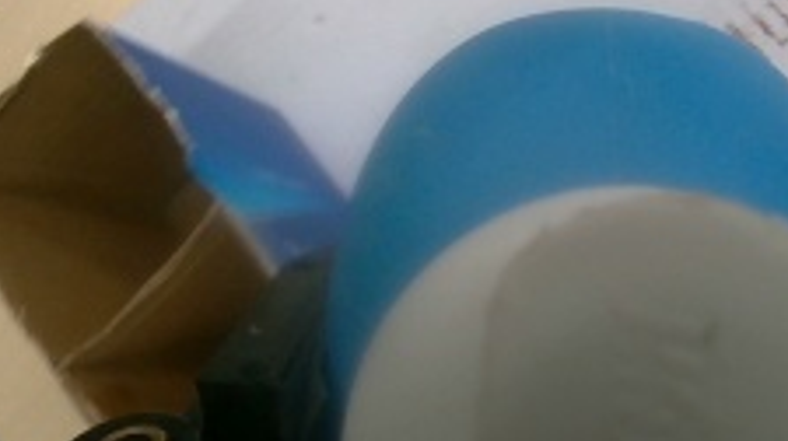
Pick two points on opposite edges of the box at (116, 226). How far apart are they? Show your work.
Physical size ≈ 14.5 cm
Endpoints: (26, 326), (236, 96)
Apparent size = √((236 - 26)² + (326 - 96)²) = 311 px
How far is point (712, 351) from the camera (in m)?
0.062
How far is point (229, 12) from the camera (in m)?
0.458
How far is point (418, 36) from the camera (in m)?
0.437
